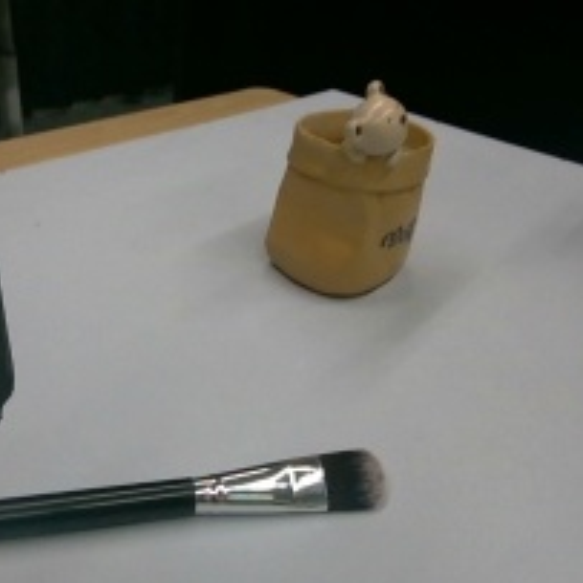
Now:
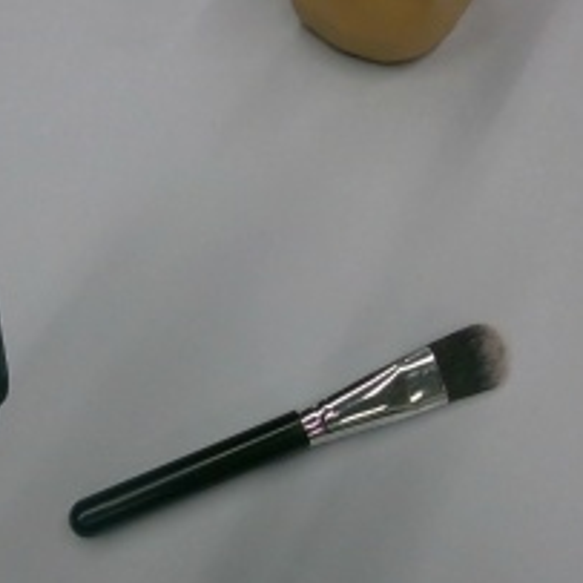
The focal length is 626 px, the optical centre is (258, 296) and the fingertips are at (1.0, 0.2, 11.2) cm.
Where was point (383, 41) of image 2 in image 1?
[326, 275]
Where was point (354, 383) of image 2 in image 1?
[247, 467]
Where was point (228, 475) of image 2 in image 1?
[112, 517]
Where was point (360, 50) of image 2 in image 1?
[310, 281]
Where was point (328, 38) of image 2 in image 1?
[287, 271]
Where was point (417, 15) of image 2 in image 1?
[352, 260]
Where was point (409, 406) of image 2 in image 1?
[291, 502]
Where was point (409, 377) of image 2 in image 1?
[295, 477]
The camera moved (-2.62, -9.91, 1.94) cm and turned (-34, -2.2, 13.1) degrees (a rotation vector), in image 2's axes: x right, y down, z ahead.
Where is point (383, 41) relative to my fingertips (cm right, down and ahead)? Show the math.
Match in image 1: (326, 275)
Lens distortion: small
With the camera's turn undone = (326, 275) rotated by (34, 2.2, -13.1) degrees = (312, -179)
Disparity in y = -179 - 41 = -220 px
Pixels from centre = -179 - 296 = -475 px
Depth = (focal length * move down - pixels from centre * move ahead) / disparity = (626 * (-9.91) - (-475) * 1.94) / (-220) = (-6203.66 - (-921.5)) / (-220) = -5282.16 / (-220) = 24.0 cm
Right of the camera = (x - centre x) * depth / focal length = (383 - 258) * 24.0 / 626 = 4.8 cm
Down from the camera = (y - centre y) * depth / focal length = (41 - 296) * 24.0 / 626 = -9.8 cm
Offset = (right, down, depth) - fingertips = (4.8, -9.8, 24.0) - (1.0, 0.2, 11.2) = (3.8, -10.0, 12.8) cm
Between the fingers? no
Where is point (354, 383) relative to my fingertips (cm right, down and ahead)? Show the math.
Match in image 1: (247, 467)
Lens distortion: small
With the camera's turn undone = (247, 467) rotated by (34, 2.2, -13.1) degrees = (267, 82)
Disparity in y = 82 - 383 = -301 px
Pixels from centre = 82 - 296 = -214 px
Depth = (focal length * move down - pixels from centre * move ahead) / disparity = (626 * (-9.91) - (-214) * 1.94) / (-301) = (-6203.66 - (-415.16)) / (-301) = -5788.5 / (-301) = 19.2 cm
Right of the camera = (x - centre x) * depth / focal length = (354 - 258) * 19.2 / 626 = 2.9 cm
Down from the camera = (y - centre y) * depth / focal length = (383 - 296) * 19.2 / 626 = 2.7 cm
Offset = (right, down, depth) - fingertips = (2.9, 2.7, 19.2) - (1.0, 0.2, 11.2) = (1.9, 2.5, 8.0) cm
Between the fingers? no
